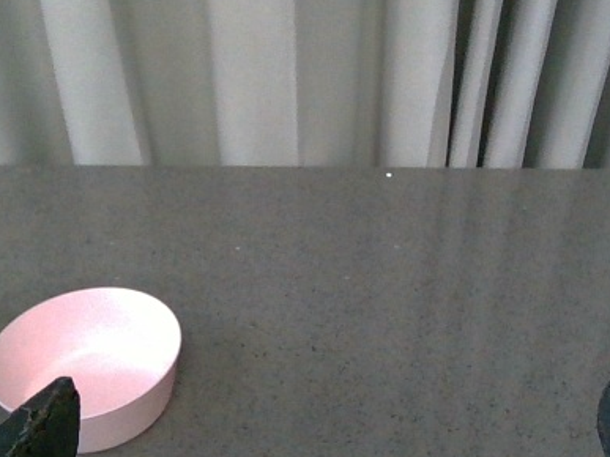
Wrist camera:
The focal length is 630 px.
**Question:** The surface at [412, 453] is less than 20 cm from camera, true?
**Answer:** Nope.

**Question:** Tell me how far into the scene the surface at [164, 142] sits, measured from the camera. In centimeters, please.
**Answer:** 73.6 cm.

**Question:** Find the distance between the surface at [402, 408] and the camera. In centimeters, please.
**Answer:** 40.4 cm.

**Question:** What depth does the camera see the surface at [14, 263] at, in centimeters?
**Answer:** 54.3 cm.

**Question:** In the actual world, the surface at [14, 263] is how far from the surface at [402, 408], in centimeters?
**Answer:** 35.8 cm.

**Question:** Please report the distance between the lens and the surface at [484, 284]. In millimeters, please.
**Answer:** 525 mm.

